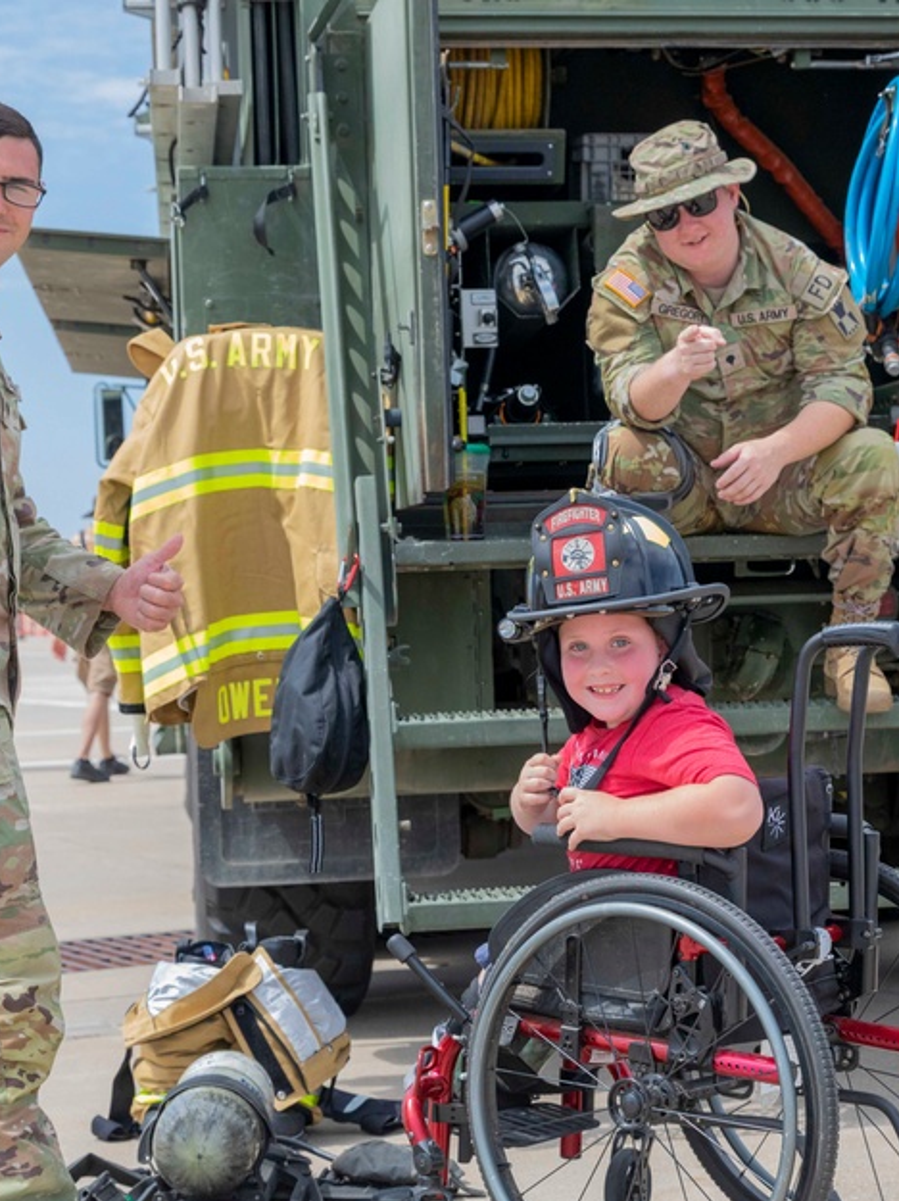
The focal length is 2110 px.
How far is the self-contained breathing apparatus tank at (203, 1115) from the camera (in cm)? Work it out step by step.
Edges: (211, 1051), (210, 1198)
True size ≈ 29.0 cm
Size in pixels = sqrt((211 - 210)^2 + (1198 - 1051)^2) = 147 px
Depth = focal length * true size / size in pixels = 2110 * 29.0 / 147 = 416.3 cm
